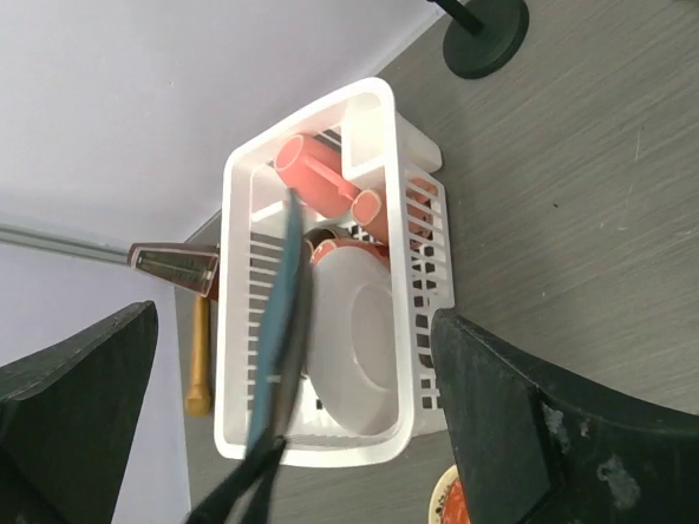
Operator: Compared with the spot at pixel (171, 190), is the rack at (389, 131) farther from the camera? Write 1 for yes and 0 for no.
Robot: 0
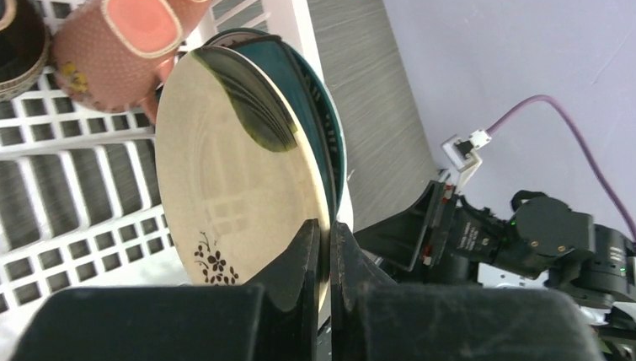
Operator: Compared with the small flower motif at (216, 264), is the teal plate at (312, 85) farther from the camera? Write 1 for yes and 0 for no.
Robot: 1
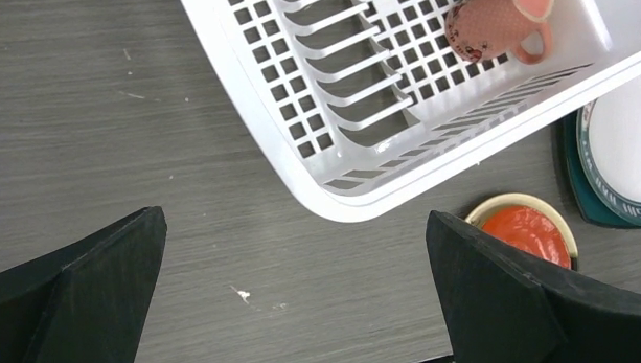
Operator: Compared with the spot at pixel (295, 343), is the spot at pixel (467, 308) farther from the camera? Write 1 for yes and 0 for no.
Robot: 0
